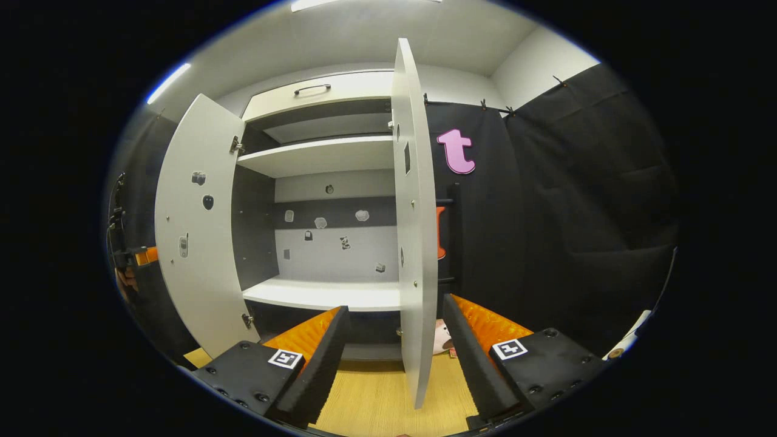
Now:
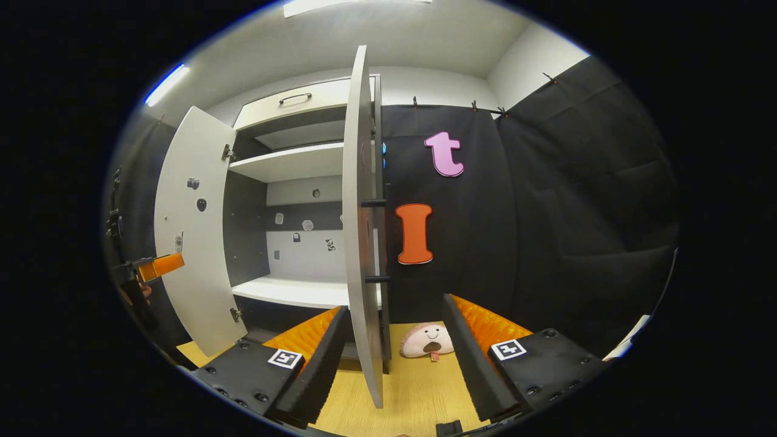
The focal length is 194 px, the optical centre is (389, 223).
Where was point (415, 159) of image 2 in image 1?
hidden
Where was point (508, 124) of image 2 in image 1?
[516, 123]
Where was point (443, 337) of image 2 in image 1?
hidden
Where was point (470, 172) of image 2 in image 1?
[481, 169]
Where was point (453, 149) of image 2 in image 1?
[464, 147]
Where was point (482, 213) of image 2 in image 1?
[493, 210]
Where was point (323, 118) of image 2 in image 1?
[337, 111]
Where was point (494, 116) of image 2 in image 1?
[502, 115]
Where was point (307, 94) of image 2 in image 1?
[326, 86]
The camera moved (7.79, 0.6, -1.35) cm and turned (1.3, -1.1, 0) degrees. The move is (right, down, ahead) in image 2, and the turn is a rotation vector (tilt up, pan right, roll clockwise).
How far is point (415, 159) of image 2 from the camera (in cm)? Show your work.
Same point in image 1: hidden, so can't triangulate
Depth ≈ 92.5 cm
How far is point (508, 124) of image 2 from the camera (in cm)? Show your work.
Same point in image 1: (516, 123)
Lens distortion: too large to triangulate
Depth ≈ 86.3 cm
